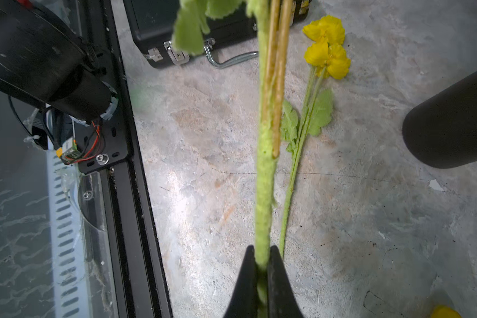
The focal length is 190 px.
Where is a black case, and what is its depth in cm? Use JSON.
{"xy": [152, 4], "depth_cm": 28.1}
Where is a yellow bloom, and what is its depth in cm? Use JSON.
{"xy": [324, 29], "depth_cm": 32.4}
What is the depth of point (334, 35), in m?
0.32
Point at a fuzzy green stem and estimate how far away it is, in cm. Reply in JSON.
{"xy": [307, 108], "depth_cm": 28.7}
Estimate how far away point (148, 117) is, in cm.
29.8
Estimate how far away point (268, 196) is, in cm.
7.3
